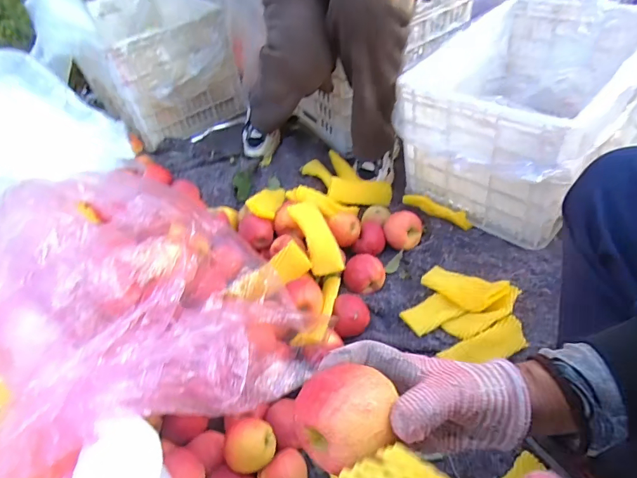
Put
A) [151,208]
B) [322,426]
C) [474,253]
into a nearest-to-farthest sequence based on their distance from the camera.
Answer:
[322,426]
[151,208]
[474,253]

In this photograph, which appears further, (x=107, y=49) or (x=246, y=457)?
(x=107, y=49)

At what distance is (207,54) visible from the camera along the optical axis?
3.943 ft

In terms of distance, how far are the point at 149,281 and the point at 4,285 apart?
0.476ft

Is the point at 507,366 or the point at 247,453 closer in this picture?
the point at 507,366

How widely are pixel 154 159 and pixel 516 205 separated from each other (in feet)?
3.122

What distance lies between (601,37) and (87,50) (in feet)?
4.164

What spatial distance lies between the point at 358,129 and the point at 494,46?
589 mm

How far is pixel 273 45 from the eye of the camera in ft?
2.648

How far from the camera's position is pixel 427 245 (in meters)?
0.916

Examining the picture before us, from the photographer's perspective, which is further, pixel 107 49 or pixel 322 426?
pixel 107 49

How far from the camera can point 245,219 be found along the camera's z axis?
2.744 ft

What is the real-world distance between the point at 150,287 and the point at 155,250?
0.046 m

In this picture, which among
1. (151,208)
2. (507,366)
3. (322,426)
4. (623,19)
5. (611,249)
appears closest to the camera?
(322,426)

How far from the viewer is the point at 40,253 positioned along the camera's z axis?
18.81 inches

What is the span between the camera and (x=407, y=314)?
2.542ft

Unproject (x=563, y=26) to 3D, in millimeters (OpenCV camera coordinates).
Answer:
(661, -574, 1138)

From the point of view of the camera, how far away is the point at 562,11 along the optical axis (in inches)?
44.36

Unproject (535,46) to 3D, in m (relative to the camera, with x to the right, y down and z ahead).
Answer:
(0.615, -0.545, 1.190)

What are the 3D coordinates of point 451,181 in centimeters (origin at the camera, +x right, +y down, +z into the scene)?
(30.2, -13.0, 95.4)

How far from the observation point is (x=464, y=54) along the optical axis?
1.232 m

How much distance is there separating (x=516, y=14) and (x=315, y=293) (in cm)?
106.7

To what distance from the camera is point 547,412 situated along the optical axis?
301 mm
